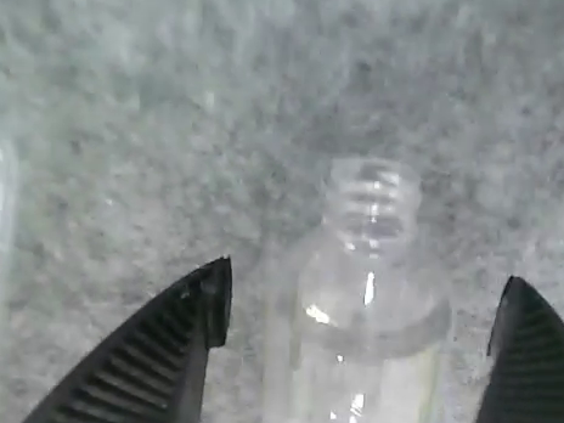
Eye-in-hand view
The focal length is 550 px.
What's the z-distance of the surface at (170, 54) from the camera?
about 120 mm
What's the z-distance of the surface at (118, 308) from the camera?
about 148 mm
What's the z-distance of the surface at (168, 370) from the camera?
about 97 mm
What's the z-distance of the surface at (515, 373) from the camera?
about 95 mm
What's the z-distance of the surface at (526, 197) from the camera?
about 135 mm
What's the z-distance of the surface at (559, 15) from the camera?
about 118 mm
